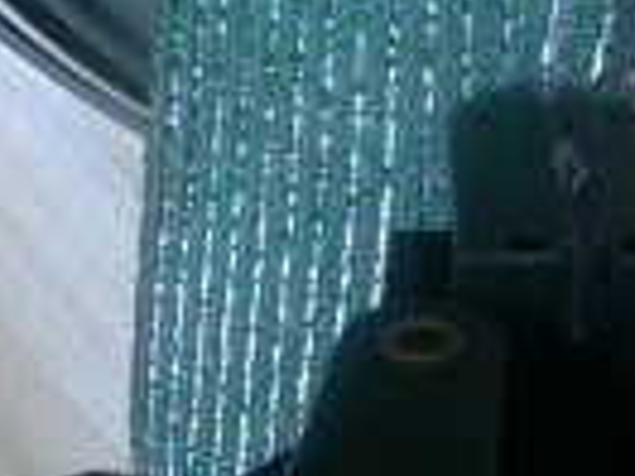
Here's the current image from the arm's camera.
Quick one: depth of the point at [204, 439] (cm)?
about 17.7 centimeters
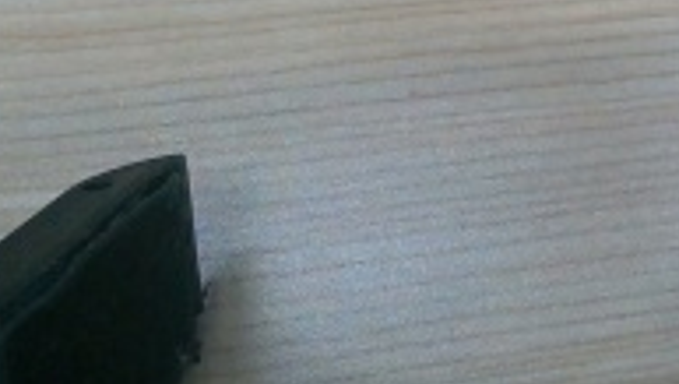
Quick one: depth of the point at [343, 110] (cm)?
about 13.4 centimeters
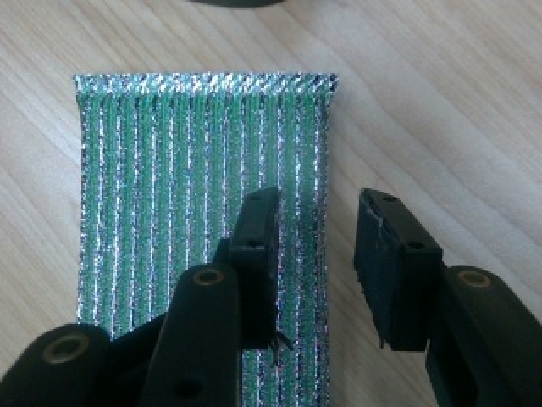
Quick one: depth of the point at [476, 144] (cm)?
about 13.4 centimeters
